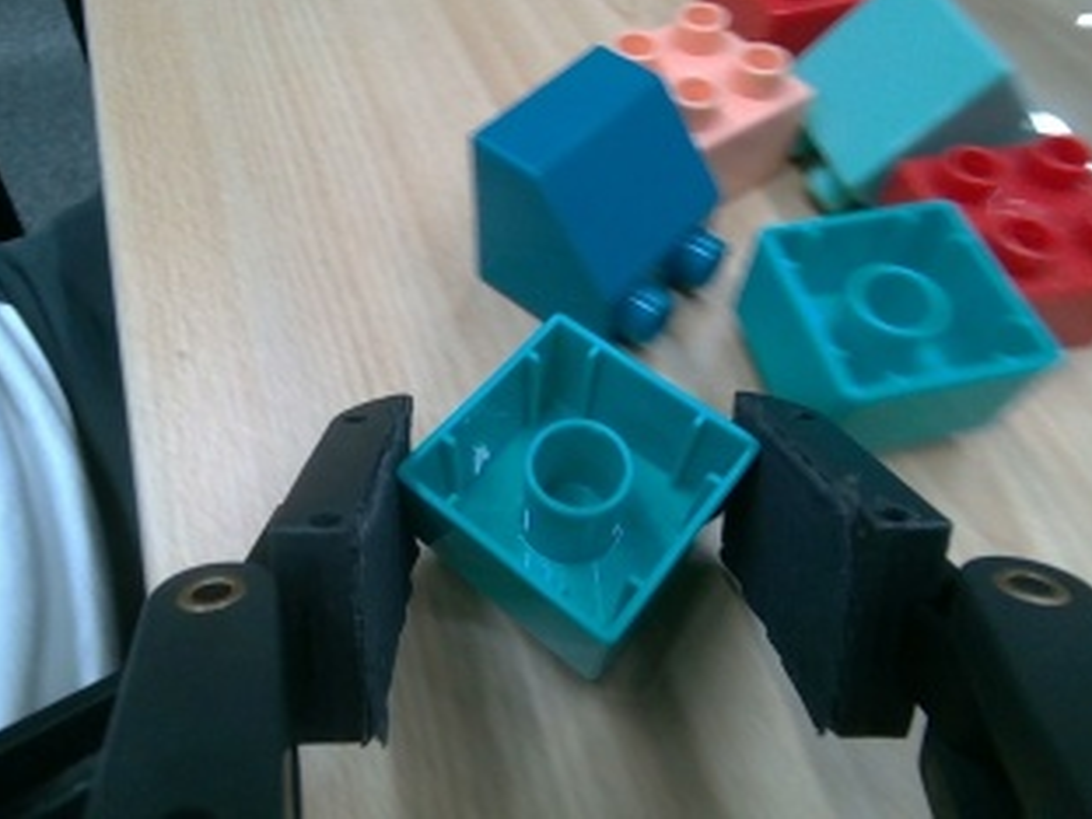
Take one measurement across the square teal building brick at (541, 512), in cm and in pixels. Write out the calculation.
Real size ≈ 3.0 cm
Edge pixels: (485, 593), (645, 367)
Size in the image = √((645 - 485)² + (593 - 367)²) = 277 px
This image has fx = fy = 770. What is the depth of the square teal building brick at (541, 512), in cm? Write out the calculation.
Distance = focal length · real size / size in the image = 770 · 3.0 / 277 = 8.3 cm
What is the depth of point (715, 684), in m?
0.102
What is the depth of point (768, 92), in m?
0.135
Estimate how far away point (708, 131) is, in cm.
13.2
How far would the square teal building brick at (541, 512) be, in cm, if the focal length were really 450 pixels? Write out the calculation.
Distance = focal length · real size / size in the image = 450 · 3.0 / 277 = 4.9 cm
